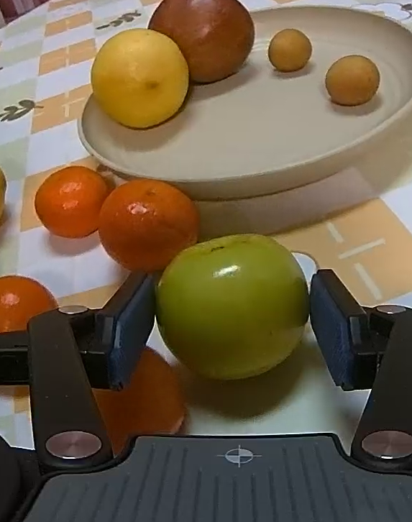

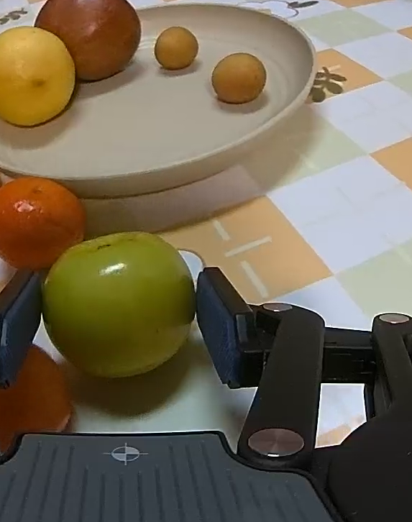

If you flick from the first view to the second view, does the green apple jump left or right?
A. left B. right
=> A.
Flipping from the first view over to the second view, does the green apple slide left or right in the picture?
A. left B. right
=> A.
